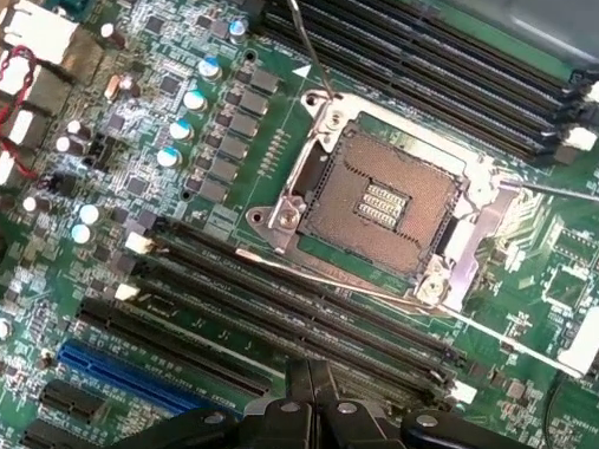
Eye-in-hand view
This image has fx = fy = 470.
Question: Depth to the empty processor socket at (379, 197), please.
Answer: 20.7 centimeters

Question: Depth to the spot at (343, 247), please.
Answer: 20.5 centimeters

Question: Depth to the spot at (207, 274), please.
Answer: 19.9 centimeters

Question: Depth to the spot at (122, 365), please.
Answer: 19.7 centimeters

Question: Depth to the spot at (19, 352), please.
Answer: 19.9 centimeters

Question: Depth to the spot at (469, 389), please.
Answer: 19.3 centimeters

